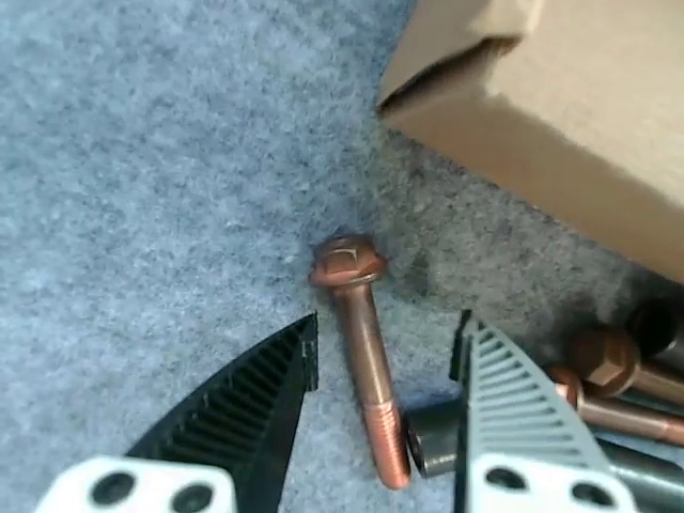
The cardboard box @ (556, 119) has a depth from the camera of 0.07 metres.
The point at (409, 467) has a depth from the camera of 0.14 metres.
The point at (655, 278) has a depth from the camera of 0.14 metres.
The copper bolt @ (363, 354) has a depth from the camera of 0.13 metres.
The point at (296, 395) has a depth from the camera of 0.11 metres.
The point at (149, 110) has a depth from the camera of 0.12 metres.
